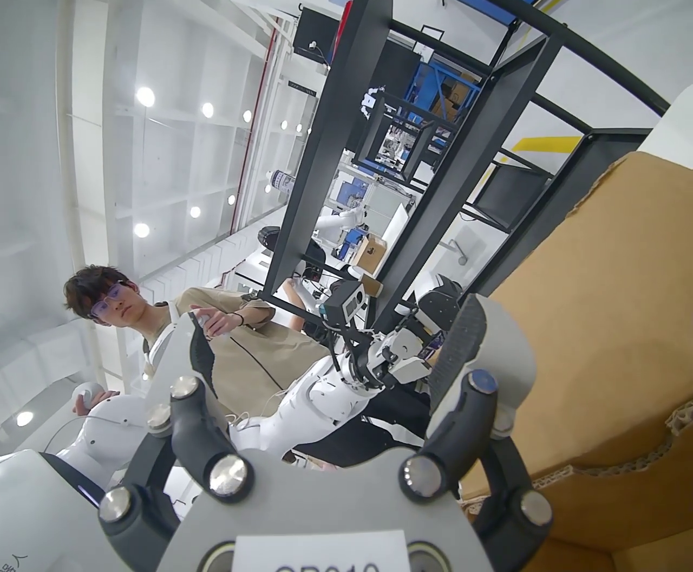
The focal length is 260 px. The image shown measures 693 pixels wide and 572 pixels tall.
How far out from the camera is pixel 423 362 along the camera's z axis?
0.257 meters

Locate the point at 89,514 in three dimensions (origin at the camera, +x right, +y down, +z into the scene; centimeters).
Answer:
(-32.6, 29.7, 31.1)

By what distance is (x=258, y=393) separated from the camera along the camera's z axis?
77.3 cm

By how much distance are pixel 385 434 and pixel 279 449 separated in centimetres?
51.0

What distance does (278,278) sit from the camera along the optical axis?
2.309 feet

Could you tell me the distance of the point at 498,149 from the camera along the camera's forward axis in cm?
46.4

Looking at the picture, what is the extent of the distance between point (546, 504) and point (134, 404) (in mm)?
584

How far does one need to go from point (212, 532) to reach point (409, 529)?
1.51 inches

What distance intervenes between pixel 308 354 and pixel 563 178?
0.964 metres

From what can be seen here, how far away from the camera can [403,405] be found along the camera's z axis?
2.935 ft

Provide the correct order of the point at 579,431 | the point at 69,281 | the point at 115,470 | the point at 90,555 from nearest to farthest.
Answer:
the point at 579,431
the point at 90,555
the point at 115,470
the point at 69,281

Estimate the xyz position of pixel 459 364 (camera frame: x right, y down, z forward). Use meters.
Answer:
(0.038, 0.025, 0.082)

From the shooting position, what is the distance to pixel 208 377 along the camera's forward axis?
9.3cm

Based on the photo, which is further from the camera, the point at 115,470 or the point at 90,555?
the point at 115,470

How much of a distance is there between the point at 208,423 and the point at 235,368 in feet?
2.674

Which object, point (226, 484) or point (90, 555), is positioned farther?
point (90, 555)

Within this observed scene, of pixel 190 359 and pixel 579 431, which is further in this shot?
pixel 579 431

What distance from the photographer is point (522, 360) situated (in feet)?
0.249

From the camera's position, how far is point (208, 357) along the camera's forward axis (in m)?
0.101

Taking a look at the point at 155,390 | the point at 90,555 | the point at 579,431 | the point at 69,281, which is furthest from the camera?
the point at 69,281

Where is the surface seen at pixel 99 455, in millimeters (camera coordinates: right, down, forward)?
(-366, 256, 380)

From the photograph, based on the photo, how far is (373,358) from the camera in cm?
33.7

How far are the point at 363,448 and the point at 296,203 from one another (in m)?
0.769
